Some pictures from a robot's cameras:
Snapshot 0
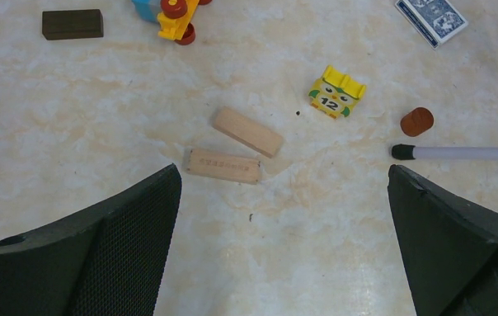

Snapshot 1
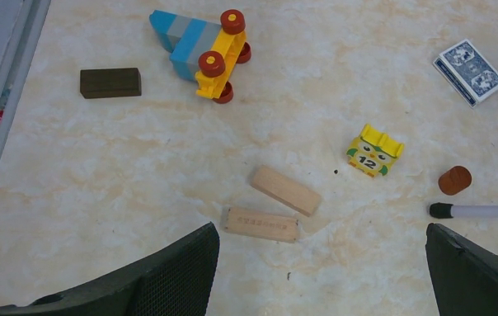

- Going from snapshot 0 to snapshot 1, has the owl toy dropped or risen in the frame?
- Dropped.
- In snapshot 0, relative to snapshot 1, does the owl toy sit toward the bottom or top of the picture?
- Top.
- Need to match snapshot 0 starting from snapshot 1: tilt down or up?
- Down.
